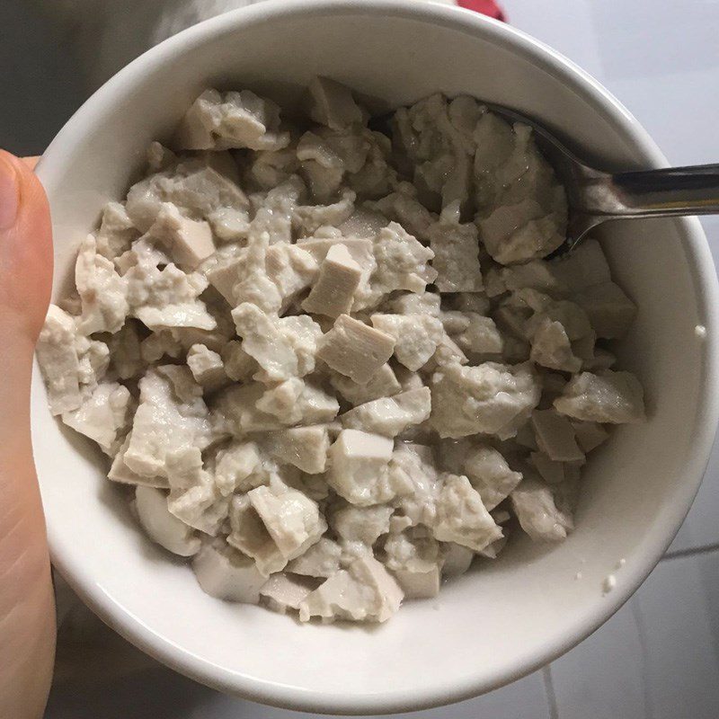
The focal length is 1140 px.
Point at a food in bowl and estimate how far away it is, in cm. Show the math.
Location: (339, 348)
Edges: (42, 339), (635, 379)
Size in the image = sqrt((635 - 42)**2 + (379 - 339)**2) = 594 px
Real size ~ 13.0 cm
Distance from the camera = focal length * real size / size in the image = 1140 * 13.0 / 594 = 24.9 cm
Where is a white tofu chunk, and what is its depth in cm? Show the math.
Location: (185, 190)
Edges: (127, 203), (235, 181)
Size in the image = sqrt((235 - 127)**2 + (203 - 181)**2) = 110 px
Real size ~ 2.4 cm
Distance from the camera = focal length * real size / size in the image = 1140 * 2.4 / 110 = 24.9 cm
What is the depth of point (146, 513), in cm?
24.4
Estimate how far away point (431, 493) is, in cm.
25.3
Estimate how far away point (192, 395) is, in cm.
24.5
